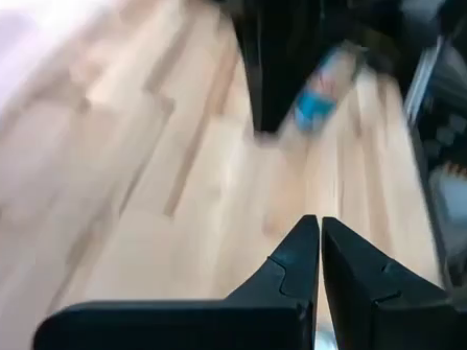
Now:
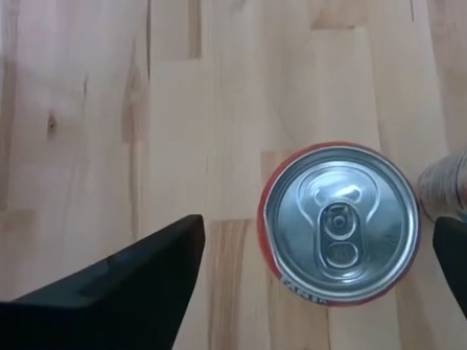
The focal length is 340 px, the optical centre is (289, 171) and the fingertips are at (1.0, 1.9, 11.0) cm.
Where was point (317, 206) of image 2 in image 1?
out of view
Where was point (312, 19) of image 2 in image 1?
[265, 226]
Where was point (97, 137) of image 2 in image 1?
[39, 249]
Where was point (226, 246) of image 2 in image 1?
out of view
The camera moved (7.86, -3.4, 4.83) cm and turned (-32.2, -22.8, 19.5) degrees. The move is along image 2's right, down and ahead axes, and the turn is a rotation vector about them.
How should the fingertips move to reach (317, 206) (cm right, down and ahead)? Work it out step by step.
In image 1: out of view, so can't triangulate
Estimated depth: about 11.9 cm
Right of the camera = (x - centre x) * depth / focal length = (317 - 289) * 11.9 / 340 = 1.0 cm
Down from the camera = (y - centre y) * depth / focal length = (206 - 171) * 11.9 / 340 = 1.2 cm
From the fingertips = (right, down, depth) - fingertips = (1.0, 1.2, 11.9) - (1.0, 1.9, 11.0) = (0.0, -0.7, 0.9) cm
Is that point where the fingertips would close? maybe
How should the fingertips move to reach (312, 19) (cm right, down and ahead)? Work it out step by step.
In image 1: (265, 226)
Lens distortion: small
Without the rotation = (265, 226) rotated by (32.2, 22.8, -19.5) degrees = (395, 4)
Parallax in x = 395 - 312 = 83 px
Pixels from centre = 395 - 289 = 106 px
Depth = (focal length * move right - pixels from centre * move ahead) / parallax = (340 * 7.86 - 106 * 4.83) / 83 = (2672.4 - 511.98) / 83 = 2160.42 / 83 = 26.0 cm
Right of the camera = (x - centre x) * depth / focal length = (312 - 289) * 26.0 / 340 = 1.8 cm
Down from the camera = (y - centre y) * depth / focal length = (19 - 171) * 26.0 / 340 = -11.6 cm
From the fingertips = (right, down, depth) - fingertips = (1.8, -11.6, 26.0) - (1.0, 1.9, 11.0) = (0.8, -13.5, 15.0) cm
Is that point where the fingertips would close? no
